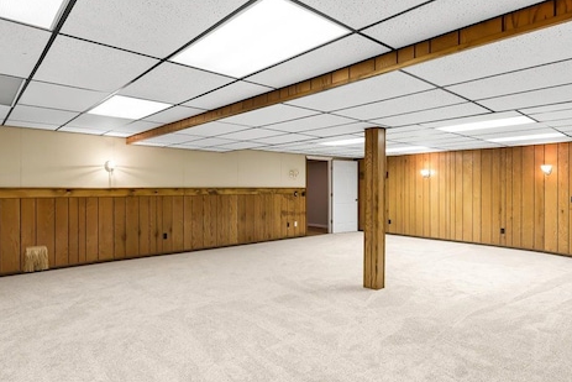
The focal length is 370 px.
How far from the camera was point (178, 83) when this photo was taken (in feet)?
10.5

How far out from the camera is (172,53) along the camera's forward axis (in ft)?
8.16

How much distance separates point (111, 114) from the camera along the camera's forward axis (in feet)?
15.2

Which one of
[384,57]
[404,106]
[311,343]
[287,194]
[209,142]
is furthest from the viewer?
[287,194]

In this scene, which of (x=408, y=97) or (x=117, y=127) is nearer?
(x=408, y=97)

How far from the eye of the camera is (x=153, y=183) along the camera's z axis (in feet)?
24.0

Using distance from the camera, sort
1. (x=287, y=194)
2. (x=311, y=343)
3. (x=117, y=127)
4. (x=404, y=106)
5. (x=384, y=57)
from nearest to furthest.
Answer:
(x=384, y=57)
(x=311, y=343)
(x=404, y=106)
(x=117, y=127)
(x=287, y=194)

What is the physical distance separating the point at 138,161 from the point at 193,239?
186 centimetres

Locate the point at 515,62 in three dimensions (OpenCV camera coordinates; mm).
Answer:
(1546, -863, 2347)

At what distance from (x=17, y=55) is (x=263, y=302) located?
310 centimetres

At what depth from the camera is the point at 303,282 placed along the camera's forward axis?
5029 millimetres

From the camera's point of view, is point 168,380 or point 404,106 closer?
point 168,380

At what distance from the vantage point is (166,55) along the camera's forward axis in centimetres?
251

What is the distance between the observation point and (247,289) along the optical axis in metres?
4.74

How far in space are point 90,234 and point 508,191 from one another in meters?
8.02

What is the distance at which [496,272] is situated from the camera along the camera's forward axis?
209 inches

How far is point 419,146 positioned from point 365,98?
454cm

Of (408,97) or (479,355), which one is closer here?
(479,355)

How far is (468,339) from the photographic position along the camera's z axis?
305cm

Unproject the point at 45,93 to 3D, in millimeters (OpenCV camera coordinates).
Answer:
(-2245, -920, 3665)

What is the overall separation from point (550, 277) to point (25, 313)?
653 cm

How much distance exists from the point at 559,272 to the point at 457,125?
281 cm

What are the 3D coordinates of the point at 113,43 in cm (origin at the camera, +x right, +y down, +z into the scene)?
(-105, -90, 235)
